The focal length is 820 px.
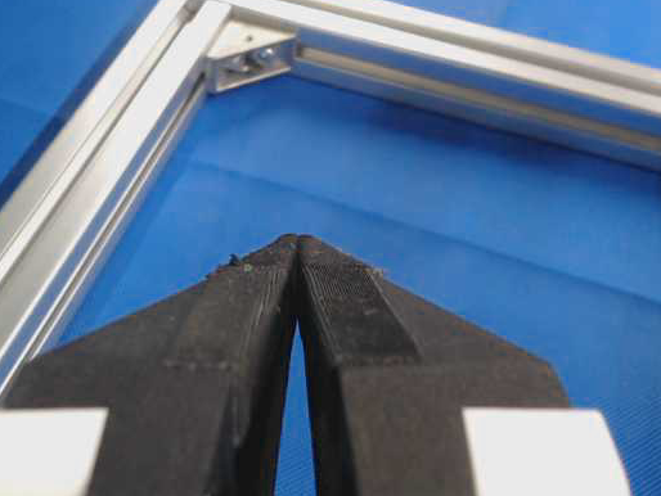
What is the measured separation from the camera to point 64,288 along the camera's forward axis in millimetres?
254

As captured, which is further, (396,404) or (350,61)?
(350,61)

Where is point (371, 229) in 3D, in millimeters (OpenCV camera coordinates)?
(15, -7, 305)

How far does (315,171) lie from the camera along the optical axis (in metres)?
0.32

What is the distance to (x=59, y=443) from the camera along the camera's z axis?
0.07 meters

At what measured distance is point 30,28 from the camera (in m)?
0.35

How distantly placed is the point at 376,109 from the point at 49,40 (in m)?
0.15

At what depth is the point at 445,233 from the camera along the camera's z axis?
0.31 meters

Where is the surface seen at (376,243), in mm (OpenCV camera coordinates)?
(17, -2, 301)

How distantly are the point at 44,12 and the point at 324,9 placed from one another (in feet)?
0.42

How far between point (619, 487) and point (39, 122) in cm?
29.8

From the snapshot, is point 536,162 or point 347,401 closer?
point 347,401

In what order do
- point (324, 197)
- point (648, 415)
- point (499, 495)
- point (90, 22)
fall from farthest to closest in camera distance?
point (90, 22) > point (324, 197) > point (648, 415) > point (499, 495)

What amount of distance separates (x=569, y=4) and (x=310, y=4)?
14.6cm

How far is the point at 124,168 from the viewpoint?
0.27m

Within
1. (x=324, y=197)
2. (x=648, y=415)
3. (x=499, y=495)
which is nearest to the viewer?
(x=499, y=495)

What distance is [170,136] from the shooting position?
31.1 cm

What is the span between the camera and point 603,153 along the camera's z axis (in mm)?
341

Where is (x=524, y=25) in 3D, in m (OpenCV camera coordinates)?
(0.093, -0.108, 0.397)

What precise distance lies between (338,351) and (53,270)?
0.588ft

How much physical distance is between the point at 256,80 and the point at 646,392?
19.1 centimetres

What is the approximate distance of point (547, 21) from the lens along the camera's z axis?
0.40 metres

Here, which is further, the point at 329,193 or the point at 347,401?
the point at 329,193
